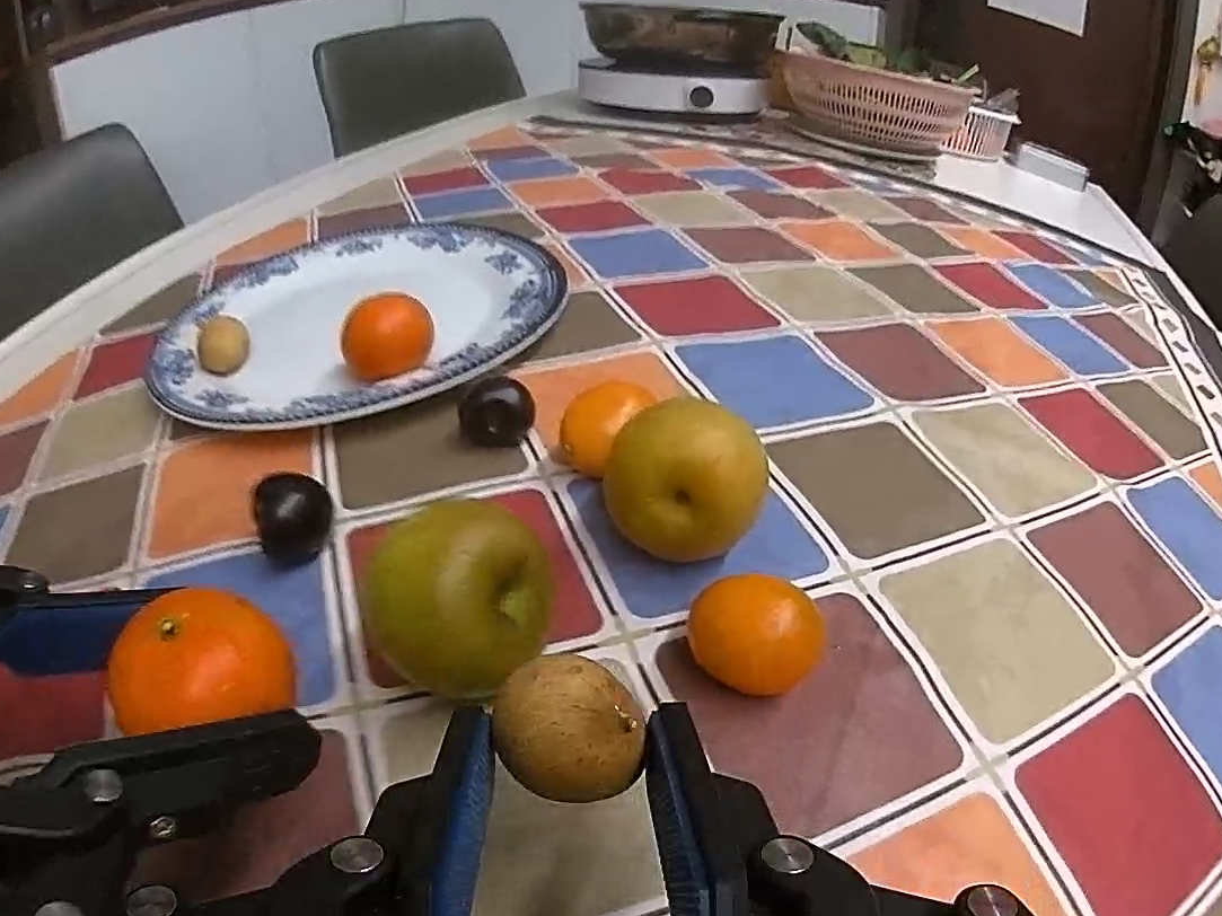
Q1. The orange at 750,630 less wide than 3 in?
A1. Yes.

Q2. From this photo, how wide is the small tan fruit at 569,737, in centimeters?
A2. 2.6 cm.

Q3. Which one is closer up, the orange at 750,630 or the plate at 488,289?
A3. The orange.

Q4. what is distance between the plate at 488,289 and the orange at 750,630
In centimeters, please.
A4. 25.0 cm.

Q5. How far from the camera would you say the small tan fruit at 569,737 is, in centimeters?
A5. 10.8 cm.

